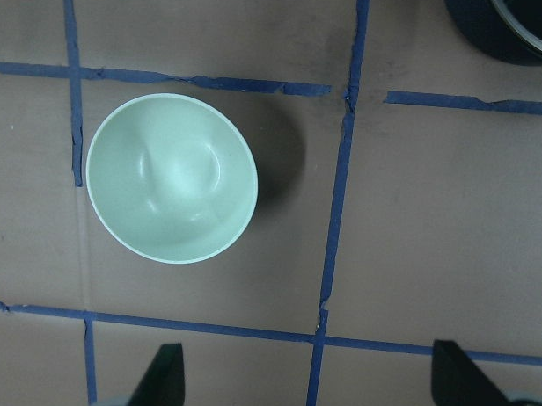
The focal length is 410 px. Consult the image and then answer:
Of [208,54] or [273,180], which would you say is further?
[273,180]

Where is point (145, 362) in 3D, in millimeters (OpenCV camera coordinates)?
(-133, 169, 433)

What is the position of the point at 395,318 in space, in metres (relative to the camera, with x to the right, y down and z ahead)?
(0.121, 0.112, 0.393)

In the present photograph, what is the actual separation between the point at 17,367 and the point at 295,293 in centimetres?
32.1

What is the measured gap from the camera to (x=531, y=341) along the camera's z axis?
15.24 inches

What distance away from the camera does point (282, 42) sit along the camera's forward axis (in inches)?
12.97

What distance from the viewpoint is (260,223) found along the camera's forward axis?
14.85 inches

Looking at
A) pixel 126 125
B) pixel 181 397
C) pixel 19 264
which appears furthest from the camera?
pixel 19 264

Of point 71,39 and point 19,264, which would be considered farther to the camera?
point 19,264

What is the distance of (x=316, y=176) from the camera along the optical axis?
1.177 ft

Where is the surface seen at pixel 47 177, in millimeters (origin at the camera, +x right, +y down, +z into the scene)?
(-208, -23, 382)

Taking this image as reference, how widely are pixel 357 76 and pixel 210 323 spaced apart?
27.4 cm

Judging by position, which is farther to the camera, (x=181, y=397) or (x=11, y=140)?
(x=11, y=140)

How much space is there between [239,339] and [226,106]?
0.760 ft

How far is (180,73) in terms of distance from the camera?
34.5cm

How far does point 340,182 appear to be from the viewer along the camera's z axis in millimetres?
358

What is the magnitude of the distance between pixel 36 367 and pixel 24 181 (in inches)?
8.32

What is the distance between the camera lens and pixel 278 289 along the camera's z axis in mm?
395

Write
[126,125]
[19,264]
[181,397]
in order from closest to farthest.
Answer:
[181,397]
[126,125]
[19,264]

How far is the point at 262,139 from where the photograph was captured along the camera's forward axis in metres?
0.354

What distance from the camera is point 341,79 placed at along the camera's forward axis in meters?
0.333

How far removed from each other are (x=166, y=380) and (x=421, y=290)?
313mm

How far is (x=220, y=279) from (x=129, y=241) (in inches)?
3.93
